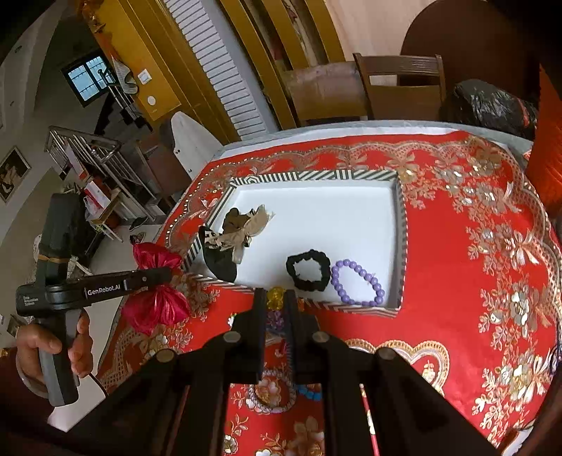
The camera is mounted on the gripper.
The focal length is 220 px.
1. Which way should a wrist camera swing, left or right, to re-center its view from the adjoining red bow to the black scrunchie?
right
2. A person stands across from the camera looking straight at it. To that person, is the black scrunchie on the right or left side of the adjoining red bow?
left
